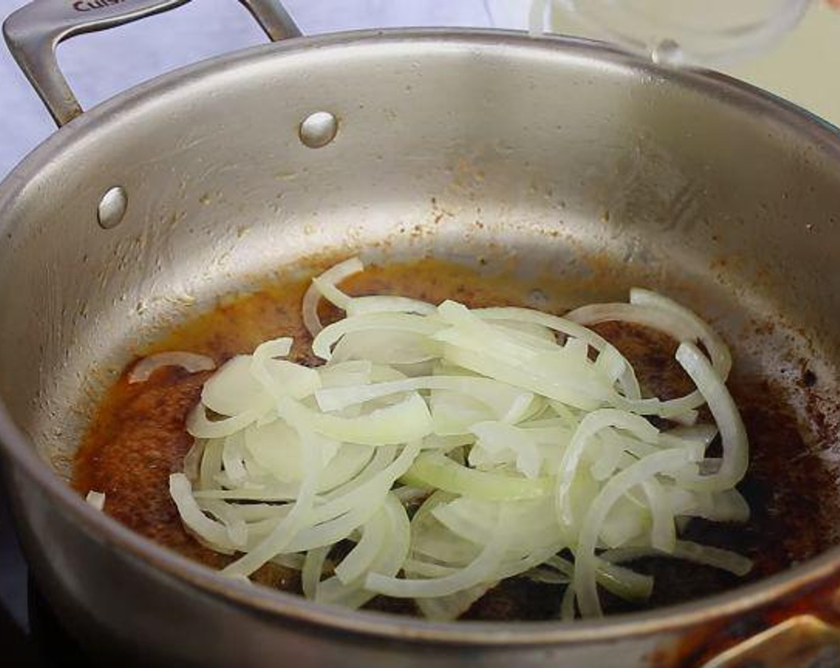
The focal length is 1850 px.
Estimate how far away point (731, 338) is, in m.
0.601
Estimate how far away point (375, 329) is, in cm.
58.1
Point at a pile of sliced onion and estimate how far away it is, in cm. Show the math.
Position in the image: (459, 451)
Endpoints: (170, 481), (745, 447)
Apparent size = √((745 - 170)² + (481 - 447)²) = 576 px
True size ≈ 16.5 cm
Distance from the camera = focal length · true size / apparent size = 1850 · 16.5 / 576 = 53.0 cm
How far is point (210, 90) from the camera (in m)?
0.584
